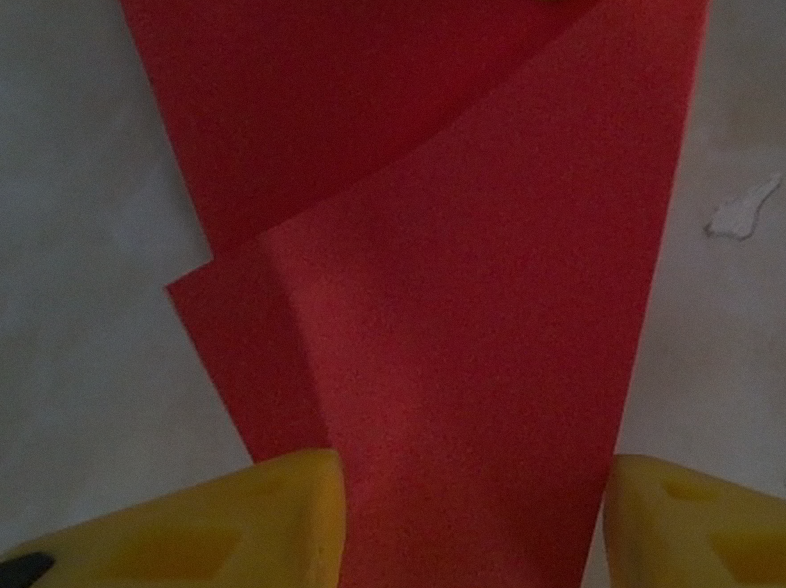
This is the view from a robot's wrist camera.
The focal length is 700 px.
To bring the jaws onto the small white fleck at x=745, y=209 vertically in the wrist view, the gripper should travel 22 mm up.
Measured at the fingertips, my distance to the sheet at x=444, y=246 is 34 mm.
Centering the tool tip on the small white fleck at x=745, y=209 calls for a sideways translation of 47 mm right.
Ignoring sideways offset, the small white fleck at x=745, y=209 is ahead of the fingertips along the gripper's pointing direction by 43 mm.
